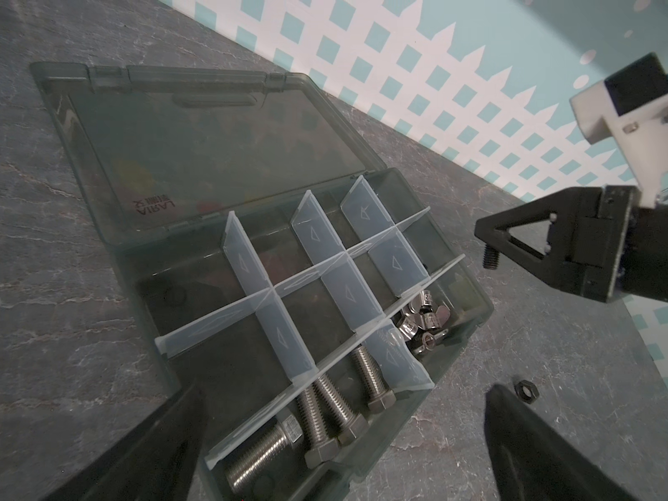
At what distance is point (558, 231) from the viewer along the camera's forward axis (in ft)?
0.623

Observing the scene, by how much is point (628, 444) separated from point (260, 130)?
0.639 meters

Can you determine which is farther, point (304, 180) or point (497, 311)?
point (497, 311)

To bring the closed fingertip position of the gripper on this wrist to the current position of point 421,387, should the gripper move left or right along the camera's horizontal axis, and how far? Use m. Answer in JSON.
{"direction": "right", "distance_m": 0.069}

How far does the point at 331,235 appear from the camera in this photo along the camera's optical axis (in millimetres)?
248

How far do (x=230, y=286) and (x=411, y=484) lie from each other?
0.218 metres

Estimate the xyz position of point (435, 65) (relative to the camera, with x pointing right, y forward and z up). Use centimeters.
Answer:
(16.6, 44.3, 28.3)

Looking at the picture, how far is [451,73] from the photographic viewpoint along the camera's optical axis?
452 millimetres

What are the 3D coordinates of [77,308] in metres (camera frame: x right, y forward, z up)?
(-0.174, 0.196, -0.036)

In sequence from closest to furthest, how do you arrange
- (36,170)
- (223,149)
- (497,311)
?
(36,170) → (223,149) → (497,311)

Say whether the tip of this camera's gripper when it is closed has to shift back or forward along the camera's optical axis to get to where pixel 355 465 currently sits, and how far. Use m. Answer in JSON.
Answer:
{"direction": "forward", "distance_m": 0.091}

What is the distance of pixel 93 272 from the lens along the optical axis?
0.209 m

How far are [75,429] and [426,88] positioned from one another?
565 mm

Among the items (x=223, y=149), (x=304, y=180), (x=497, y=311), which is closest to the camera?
(x=223, y=149)

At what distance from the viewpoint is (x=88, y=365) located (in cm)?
18.6

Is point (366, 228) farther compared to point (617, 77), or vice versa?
point (366, 228)

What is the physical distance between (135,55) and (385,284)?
0.370 metres

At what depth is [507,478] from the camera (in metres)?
0.082

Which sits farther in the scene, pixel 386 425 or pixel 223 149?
pixel 223 149

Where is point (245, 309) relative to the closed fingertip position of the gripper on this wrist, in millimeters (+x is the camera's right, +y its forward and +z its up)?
(-68, 117, 7)

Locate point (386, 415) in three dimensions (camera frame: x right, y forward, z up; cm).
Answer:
(4.2, 22.6, -12.3)

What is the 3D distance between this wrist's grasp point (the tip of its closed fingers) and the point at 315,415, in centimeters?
13.5

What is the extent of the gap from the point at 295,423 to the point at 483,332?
273 millimetres

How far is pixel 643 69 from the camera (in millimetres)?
167

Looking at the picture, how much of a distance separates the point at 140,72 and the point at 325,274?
277 millimetres

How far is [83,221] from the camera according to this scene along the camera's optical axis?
22.1 cm

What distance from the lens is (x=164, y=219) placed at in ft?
0.740
